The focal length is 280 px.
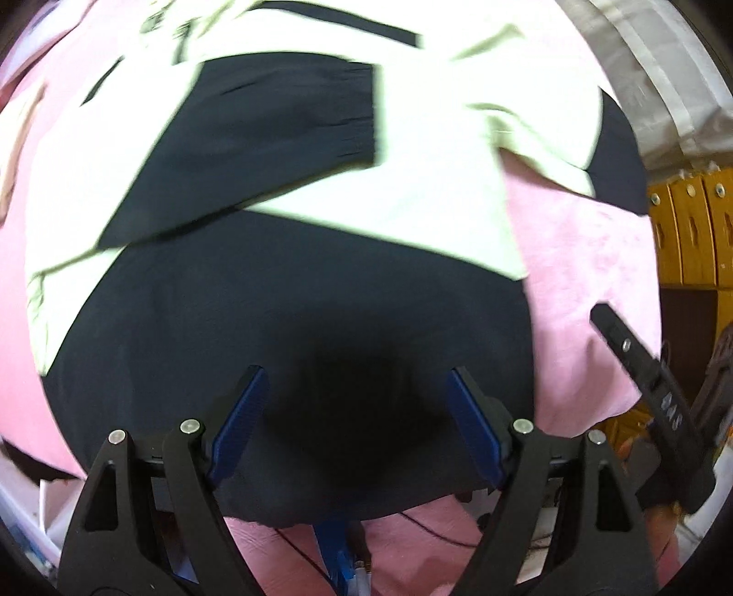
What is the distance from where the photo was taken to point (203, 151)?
172mm

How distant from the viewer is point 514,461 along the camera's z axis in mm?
63

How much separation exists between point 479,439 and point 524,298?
0.154 meters

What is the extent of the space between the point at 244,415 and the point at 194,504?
4.6 centimetres

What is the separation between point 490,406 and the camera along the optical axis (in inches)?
3.42

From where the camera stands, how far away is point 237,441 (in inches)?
3.15

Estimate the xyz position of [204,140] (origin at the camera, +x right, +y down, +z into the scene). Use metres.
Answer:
(-0.121, -0.123, 0.172)

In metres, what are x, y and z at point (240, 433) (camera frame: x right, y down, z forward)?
(-0.041, 0.046, 0.083)

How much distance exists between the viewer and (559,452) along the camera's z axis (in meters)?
0.062

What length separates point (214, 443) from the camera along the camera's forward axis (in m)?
0.068

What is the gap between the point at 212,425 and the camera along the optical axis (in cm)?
7.5

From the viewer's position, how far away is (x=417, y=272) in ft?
0.602

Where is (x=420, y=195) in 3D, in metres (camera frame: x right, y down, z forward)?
(0.044, -0.074, 0.193)

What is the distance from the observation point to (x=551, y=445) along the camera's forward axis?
0.065m
